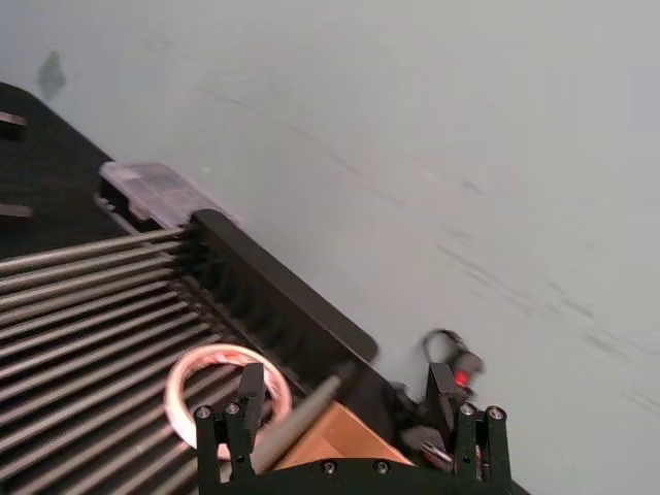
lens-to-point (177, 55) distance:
49.6 centimeters.
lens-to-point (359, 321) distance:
44.0 centimeters.
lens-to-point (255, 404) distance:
15.8 centimeters.
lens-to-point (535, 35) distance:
30.5 centimeters.
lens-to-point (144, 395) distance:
29.2 centimeters.
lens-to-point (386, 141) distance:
38.1 centimeters.
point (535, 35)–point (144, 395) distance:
39.5 centimeters.
